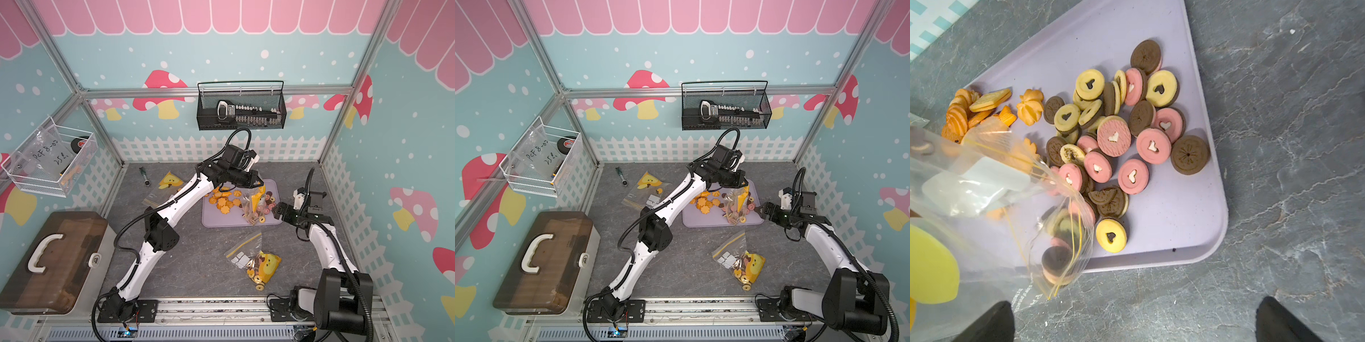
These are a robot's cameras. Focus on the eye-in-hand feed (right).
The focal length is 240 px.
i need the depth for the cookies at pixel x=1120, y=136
22.4 centimetres.
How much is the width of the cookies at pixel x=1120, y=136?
3.1 centimetres.
